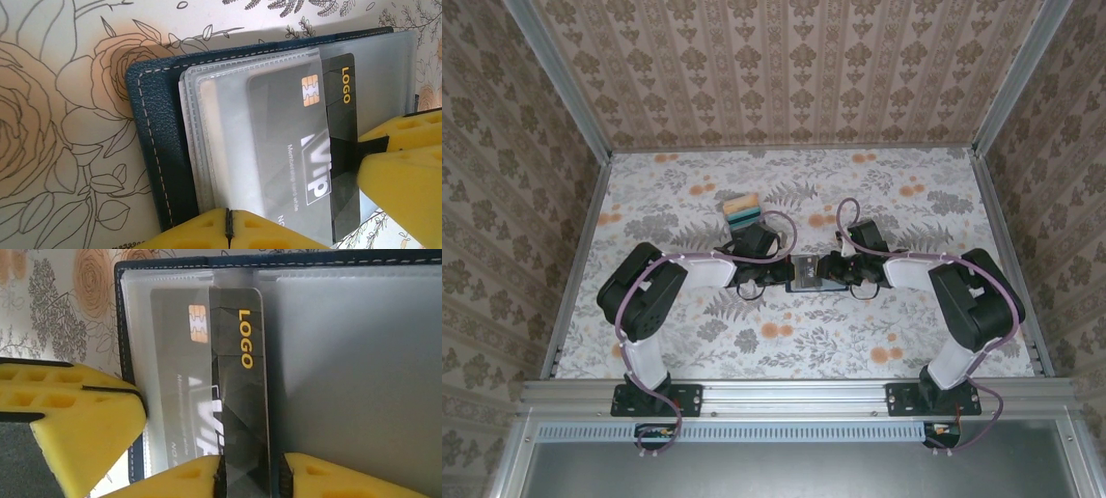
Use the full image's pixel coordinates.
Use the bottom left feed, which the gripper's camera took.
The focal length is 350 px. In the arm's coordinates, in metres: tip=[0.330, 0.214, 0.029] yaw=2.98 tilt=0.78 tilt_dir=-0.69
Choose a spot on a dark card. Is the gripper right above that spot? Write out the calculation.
Dark card: at (242, 418)
Going straight down, the gripper lands at: (260, 466)
Gap right in the image ~ -0.004 m
Gap up in the image ~ 0.013 m
Image right, in the arm's axes = (cos(yaw), sin(yaw)) = (cos(2.98), sin(2.98)) = (-0.987, 0.161)
Image up, in the arm's axes = (-sin(yaw), cos(yaw)) = (-0.161, -0.987)
Move = gap right * image right + gap up * image up = -0.004 * (-0.987, 0.161) + 0.013 * (-0.161, -0.987) = (0.002, -0.013) m
Goal = tip + move = (0.330, 0.214) + (0.002, -0.013) = (0.332, 0.201) m
Length of the move = sqrt(0.002**2 + (-0.013)**2) = 0.013 m
Lined up (within 0.02 m)? 0.013 < 0.02, so yes
